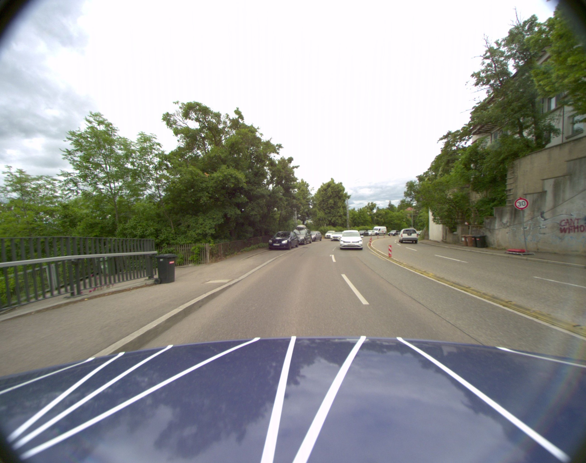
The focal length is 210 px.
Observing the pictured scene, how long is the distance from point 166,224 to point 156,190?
197cm

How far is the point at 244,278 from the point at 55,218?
12.1m

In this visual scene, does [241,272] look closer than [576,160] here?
Yes

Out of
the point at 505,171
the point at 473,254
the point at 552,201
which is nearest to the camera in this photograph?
the point at 552,201

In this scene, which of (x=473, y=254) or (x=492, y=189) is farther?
(x=492, y=189)

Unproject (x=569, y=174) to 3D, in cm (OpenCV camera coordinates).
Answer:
(1281, -274, 956)

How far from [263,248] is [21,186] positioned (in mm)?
13005

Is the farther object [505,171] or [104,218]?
[505,171]

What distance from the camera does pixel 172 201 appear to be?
10062 millimetres

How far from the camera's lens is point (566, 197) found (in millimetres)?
9709

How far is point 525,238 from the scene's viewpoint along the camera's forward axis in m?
11.7

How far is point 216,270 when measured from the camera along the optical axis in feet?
29.9

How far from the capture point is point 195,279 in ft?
24.9

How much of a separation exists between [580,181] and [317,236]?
845 inches

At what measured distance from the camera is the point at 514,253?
11.0m

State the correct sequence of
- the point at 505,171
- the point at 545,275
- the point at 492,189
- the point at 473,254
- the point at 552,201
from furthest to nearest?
the point at 492,189, the point at 505,171, the point at 473,254, the point at 552,201, the point at 545,275

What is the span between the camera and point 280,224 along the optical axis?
74.0 feet

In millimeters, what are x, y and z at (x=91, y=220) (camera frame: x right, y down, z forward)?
(-9989, -655, 10150)

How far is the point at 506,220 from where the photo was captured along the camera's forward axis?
13.0 m

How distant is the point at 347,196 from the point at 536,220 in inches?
1589

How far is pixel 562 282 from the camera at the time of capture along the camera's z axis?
646 centimetres

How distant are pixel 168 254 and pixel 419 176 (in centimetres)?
4463

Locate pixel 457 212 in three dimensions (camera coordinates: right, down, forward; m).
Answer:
(16.25, -2.12, 20.53)
